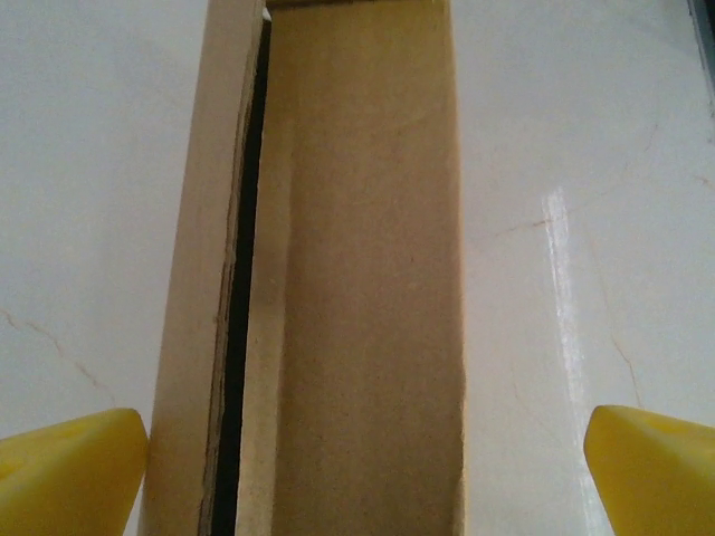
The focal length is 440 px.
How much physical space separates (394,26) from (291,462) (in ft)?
0.381

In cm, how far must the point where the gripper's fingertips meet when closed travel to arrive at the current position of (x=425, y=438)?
1.4

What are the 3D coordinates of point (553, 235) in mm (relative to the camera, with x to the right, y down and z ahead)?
(120, -20, 269)

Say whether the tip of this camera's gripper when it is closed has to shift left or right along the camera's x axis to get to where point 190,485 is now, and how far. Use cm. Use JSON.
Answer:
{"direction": "left", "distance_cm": 3.7}

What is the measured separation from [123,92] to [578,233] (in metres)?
0.313

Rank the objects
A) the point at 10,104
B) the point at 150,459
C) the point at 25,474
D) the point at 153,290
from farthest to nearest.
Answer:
the point at 10,104 → the point at 153,290 → the point at 150,459 → the point at 25,474

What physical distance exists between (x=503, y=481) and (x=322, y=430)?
182 mm

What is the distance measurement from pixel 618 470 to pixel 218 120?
4.61 inches

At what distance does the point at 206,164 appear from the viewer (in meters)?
0.108

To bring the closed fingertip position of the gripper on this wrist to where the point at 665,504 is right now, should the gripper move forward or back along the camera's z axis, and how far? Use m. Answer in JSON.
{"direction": "back", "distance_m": 0.022}

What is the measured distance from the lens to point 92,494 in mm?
78

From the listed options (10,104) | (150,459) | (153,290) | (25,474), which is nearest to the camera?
(25,474)

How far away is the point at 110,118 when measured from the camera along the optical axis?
0.962 ft

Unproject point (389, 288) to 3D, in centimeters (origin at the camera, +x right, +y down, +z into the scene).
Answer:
(0.7, 0.5, 10.5)

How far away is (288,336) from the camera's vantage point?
0.348 ft

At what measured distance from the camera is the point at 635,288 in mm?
260

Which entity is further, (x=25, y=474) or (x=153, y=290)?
(x=153, y=290)

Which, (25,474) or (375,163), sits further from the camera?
(375,163)

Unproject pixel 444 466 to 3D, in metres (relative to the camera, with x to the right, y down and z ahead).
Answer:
(0.019, 0.044, 0.096)

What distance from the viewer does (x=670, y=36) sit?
296 millimetres

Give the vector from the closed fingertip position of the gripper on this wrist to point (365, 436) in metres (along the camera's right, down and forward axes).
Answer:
(0.000, 0.003, 0.006)

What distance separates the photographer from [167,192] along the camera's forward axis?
28.1cm

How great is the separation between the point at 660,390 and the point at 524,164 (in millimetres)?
154

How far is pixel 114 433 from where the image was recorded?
84mm

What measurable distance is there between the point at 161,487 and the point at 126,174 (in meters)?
0.244

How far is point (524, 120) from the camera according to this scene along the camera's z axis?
0.286m

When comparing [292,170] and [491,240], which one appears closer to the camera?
[292,170]
